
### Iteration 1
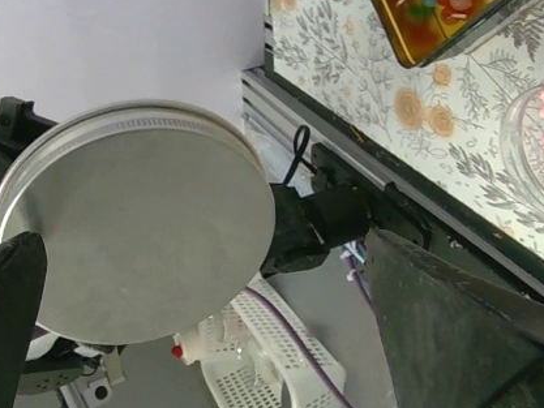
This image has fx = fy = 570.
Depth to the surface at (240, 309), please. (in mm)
858 mm

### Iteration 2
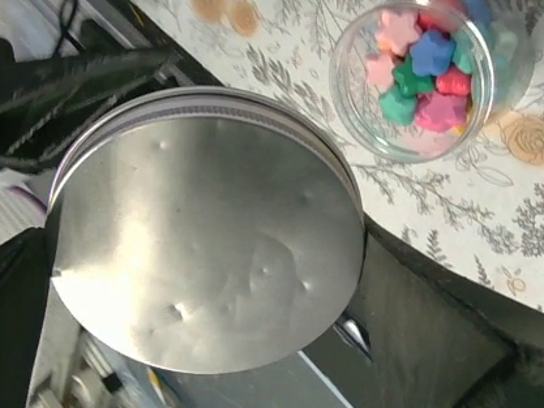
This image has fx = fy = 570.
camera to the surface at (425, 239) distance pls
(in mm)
386 mm
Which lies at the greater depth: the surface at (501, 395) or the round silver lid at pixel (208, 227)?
the round silver lid at pixel (208, 227)

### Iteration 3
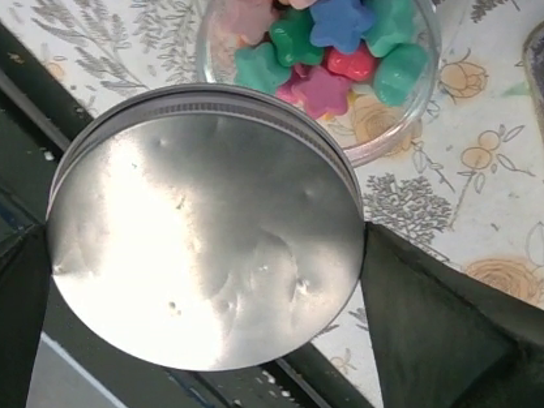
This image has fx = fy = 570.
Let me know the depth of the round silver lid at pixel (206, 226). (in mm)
134 mm
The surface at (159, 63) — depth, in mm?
265 mm
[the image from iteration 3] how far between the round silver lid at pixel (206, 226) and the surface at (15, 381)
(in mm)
53 mm
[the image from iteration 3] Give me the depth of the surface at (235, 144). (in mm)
126 mm

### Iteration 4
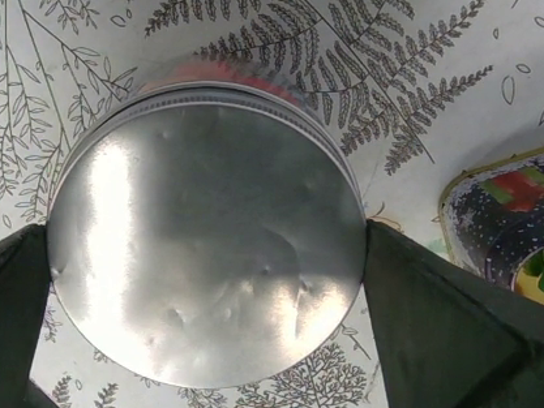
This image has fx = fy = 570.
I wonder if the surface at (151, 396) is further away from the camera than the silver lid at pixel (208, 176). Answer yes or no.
yes
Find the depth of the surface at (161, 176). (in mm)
128 mm
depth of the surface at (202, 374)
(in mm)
151 mm
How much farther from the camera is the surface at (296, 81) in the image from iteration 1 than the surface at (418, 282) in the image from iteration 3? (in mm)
580 mm
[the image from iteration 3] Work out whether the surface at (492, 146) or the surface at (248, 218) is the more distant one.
the surface at (492, 146)
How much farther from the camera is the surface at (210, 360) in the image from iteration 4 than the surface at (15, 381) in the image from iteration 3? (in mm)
33 mm
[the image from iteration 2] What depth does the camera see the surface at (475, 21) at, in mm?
280 mm
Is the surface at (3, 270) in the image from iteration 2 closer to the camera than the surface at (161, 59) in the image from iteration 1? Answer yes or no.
yes
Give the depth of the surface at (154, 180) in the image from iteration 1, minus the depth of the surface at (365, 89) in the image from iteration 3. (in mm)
-106 mm
